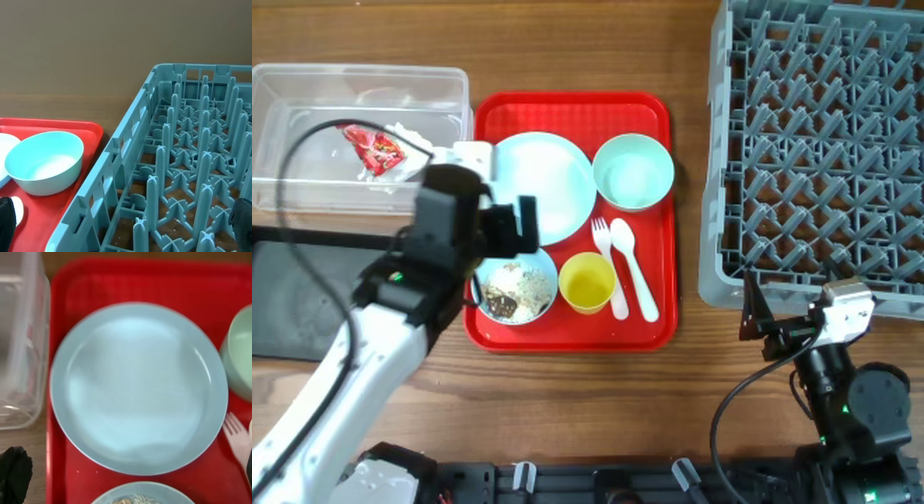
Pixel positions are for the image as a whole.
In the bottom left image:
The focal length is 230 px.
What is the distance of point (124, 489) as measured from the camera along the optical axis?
19.3 centimetres

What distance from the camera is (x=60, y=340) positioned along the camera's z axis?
260mm

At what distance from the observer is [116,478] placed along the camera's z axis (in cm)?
22.2

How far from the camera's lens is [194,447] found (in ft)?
0.730

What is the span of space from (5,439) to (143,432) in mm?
136

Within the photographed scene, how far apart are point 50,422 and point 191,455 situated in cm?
14.0

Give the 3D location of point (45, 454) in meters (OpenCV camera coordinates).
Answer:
(-0.078, 0.075, 0.226)

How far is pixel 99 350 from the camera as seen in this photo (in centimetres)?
26.1

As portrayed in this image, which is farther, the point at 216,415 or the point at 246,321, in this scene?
the point at 246,321

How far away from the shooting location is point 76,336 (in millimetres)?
256

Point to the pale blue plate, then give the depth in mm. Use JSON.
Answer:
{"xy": [139, 385], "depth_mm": 254}

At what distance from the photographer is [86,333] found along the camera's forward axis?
0.861 ft

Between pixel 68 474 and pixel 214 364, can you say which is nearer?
pixel 68 474

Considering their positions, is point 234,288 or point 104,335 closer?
point 104,335

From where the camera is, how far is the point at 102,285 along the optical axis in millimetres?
295

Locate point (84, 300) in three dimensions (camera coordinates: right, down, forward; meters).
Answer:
(-0.050, -0.097, 0.285)

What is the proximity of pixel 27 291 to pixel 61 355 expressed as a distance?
0.271 feet

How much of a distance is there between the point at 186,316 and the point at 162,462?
183mm
